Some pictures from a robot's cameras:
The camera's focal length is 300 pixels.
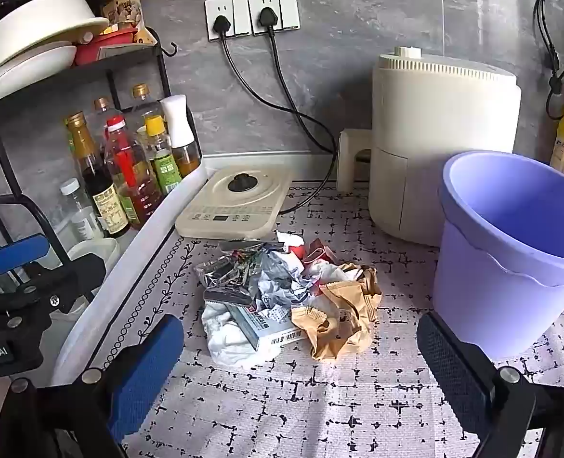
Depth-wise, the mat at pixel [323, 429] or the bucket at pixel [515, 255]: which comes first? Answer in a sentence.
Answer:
Of the mat at pixel [323, 429] and the bucket at pixel [515, 255], the shallower in depth is the bucket.
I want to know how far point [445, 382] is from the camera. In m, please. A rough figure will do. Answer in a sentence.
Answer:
The camera depth at point [445, 382] is 0.08 meters.
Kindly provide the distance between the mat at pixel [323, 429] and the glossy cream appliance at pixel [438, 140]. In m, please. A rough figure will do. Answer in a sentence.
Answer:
The estimated distance from the glossy cream appliance at pixel [438, 140] to the mat at pixel [323, 429] is 0.33 meters.
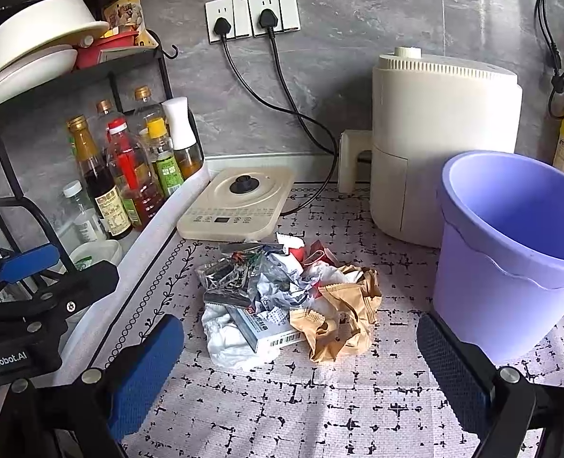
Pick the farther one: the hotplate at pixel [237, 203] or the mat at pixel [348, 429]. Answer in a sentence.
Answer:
Given the hotplate at pixel [237, 203] and the mat at pixel [348, 429], the farther one from the lens is the hotplate.
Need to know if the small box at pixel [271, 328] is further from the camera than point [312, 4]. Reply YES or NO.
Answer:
NO
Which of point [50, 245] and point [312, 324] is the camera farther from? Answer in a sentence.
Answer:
In terms of distance to the camera, between point [50, 245] and point [312, 324] the larger belongs to point [312, 324].
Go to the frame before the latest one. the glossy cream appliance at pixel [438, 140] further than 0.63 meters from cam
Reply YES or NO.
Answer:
NO
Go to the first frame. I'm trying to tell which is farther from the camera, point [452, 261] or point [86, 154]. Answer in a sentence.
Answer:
Comparing point [452, 261] with point [86, 154], the object at greater depth is point [86, 154].
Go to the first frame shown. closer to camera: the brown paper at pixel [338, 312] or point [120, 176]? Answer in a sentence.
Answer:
Comparing the brown paper at pixel [338, 312] with point [120, 176], the nearer to the camera is the brown paper at pixel [338, 312].
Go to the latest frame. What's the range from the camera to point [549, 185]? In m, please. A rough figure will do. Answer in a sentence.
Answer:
The distance from the camera to point [549, 185] comes out to 0.23 meters.
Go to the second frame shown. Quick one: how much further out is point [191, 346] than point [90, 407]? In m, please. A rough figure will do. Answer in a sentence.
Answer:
The depth of point [191, 346] exceeds that of point [90, 407] by 0.27 meters.
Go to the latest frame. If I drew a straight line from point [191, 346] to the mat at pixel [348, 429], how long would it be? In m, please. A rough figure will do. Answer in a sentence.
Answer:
Taking depth into account, point [191, 346] and the mat at pixel [348, 429] are 0.20 meters apart.
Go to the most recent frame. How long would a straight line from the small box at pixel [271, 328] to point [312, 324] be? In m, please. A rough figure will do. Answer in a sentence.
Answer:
Measured point to point, the small box at pixel [271, 328] and point [312, 324] are 0.05 meters apart.
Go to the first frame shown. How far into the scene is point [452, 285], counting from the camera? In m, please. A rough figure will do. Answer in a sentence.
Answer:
The estimated depth of point [452, 285] from the camera is 0.24 meters.
